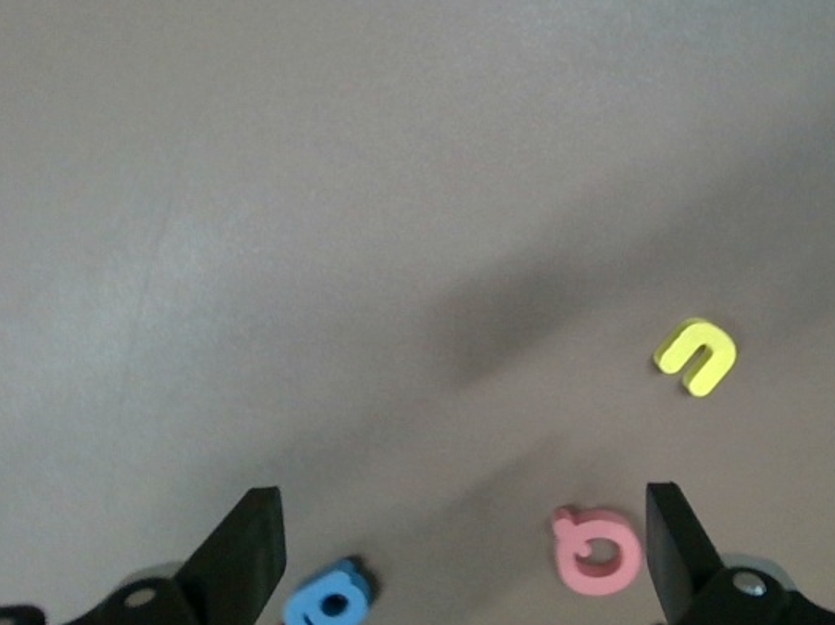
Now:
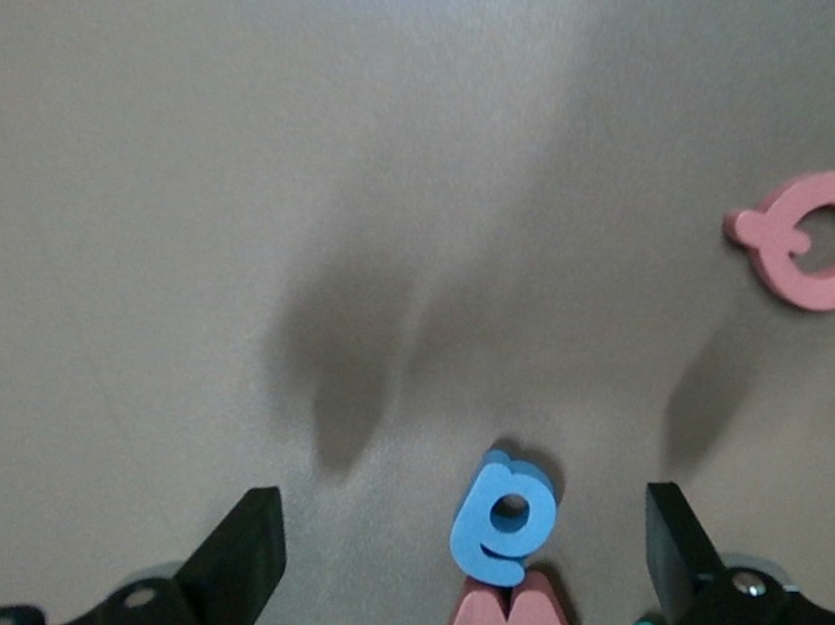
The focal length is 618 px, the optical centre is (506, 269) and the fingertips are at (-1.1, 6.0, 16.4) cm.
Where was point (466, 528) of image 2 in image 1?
[303, 601]
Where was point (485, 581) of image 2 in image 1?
out of view
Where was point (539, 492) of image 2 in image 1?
[360, 603]
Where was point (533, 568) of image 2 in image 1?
out of view
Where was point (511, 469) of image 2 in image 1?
[350, 579]
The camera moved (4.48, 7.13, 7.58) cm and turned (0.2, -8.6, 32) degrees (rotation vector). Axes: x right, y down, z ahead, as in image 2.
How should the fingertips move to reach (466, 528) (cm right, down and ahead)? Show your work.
In image 1: (303, 601)
Lens distortion: small
With the camera's turn undone = (303, 601) rotated by (-0.2, 8.6, -32) degrees = (598, 630)
Shift in x = 598 - 466 = 132 px
Pixels from centre = 598 - 506 = 92 px
Depth = (focal length * move right - pixels from centre * move ahead) / shift = (618 * 4.48 - 92 * 7.58) / 132 = (2768.64 - 697.36) / 132 = 2071.28 / 132 = 15.7 cm
Right of the camera = (x - centre x) * depth / focal length = (466 - 506) * 15.7 / 618 = -1.0 cm
Down from the camera = (y - centre y) * depth / focal length = (528 - 269) * 15.7 / 618 = 6.6 cm
From the fingertips = (right, down, depth) - fingertips = (-1.0, 6.6, 15.7) - (-1.1, 6.0, 16.4) = (0.1, 0.6, -0.7) cm
Between the fingers? yes
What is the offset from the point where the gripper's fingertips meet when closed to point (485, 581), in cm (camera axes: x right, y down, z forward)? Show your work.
In image 1: out of view, so can't triangulate
Depth by eye: about 15.9 cm
Right of the camera = (x - centre x) * depth / focal length = (485 - 506) * 15.9 / 618 = -0.5 cm
Down from the camera = (y - centre y) * depth / focal length = (581 - 269) * 15.9 / 618 = 8.0 cm
From the fingertips = (right, down, depth) - fingertips = (-0.5, 8.0, 15.9) - (-1.1, 6.0, 16.4) = (0.6, 2.0, -0.5) cm
Between the fingers? no
